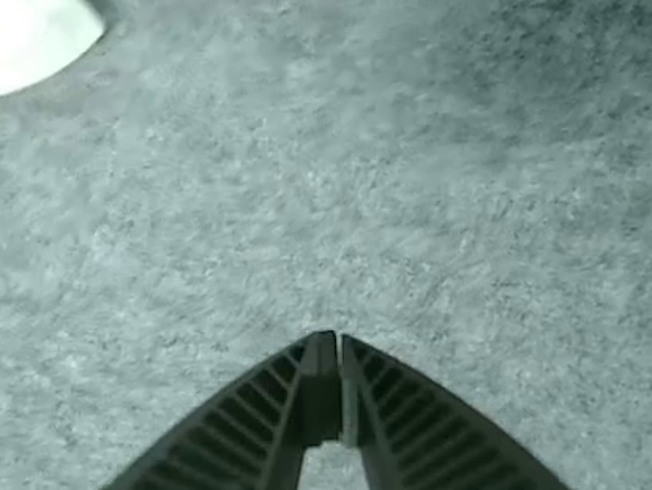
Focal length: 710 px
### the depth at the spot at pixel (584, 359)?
8.4 inches

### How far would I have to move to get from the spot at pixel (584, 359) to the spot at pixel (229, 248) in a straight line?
4.4 inches

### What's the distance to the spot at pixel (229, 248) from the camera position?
8.4 inches

